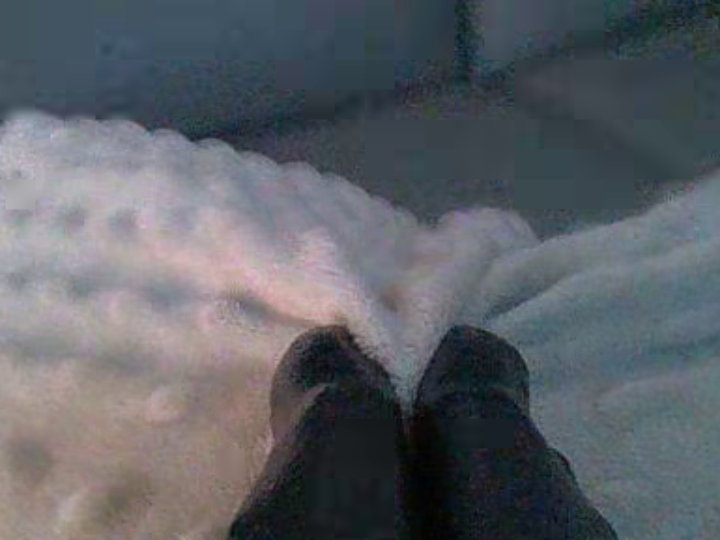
### How far is pixel (x=135, y=241) from me, looking through this camera?
129 millimeters

### What's the distance between pixel (x=19, y=441) and pixel (x=163, y=299)?
30 millimeters

### what is distance of pixel (x=163, y=299) to the camera
118 millimeters

### What's the z-distance of pixel (x=178, y=505) from the camera?
90 millimeters

### Say the depth of pixel (x=19, y=441).
105 millimeters

### quick check: pixel (x=352, y=348) or pixel (x=511, y=249) closer to cam?
pixel (x=352, y=348)

